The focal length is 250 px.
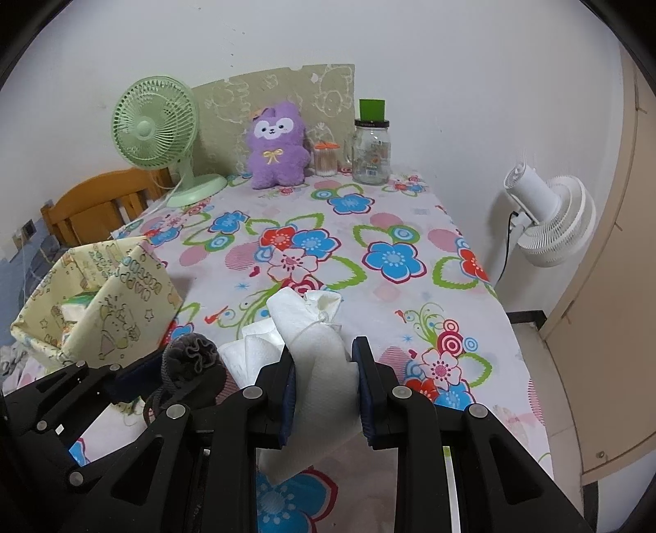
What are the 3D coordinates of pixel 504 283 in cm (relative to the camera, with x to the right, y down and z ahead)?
(75.6, 1.1, 87.9)

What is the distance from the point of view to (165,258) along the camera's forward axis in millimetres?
351

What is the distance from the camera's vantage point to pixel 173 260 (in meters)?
0.34

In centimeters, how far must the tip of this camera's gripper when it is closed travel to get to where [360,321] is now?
12.0

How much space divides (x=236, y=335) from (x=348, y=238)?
0.21m

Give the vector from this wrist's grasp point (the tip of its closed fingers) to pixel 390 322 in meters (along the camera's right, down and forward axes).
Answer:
(0.063, 0.005, 0.112)

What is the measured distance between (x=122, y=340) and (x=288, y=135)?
1.653ft

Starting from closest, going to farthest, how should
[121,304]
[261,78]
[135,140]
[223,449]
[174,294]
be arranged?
[223,449]
[121,304]
[174,294]
[135,140]
[261,78]

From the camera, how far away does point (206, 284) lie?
11.72 inches

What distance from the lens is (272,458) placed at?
8.8 cm

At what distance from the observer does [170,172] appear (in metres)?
0.64

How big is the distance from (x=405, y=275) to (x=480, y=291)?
0.10 m

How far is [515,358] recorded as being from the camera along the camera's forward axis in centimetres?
19.3

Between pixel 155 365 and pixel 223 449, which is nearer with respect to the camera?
pixel 223 449

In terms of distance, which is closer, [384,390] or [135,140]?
[384,390]

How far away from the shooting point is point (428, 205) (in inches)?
17.14

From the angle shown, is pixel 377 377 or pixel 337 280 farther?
pixel 337 280

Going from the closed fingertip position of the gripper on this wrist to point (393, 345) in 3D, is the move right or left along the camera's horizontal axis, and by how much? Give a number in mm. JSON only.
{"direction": "right", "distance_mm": 61}

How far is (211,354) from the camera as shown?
135mm

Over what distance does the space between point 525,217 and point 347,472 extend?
696 millimetres

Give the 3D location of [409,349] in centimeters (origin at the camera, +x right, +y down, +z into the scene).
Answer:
(7.7, 6.3, 21.8)

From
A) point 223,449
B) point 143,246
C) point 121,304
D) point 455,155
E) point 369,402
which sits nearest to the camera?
point 223,449

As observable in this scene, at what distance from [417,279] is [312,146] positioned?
477mm

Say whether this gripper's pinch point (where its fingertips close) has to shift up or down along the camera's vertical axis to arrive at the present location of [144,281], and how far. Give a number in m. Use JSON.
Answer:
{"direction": "up", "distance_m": 0.036}

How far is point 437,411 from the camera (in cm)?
7.2

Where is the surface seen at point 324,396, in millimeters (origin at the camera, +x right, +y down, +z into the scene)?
(0, 46, 93)

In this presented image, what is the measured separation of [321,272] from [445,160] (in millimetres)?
545
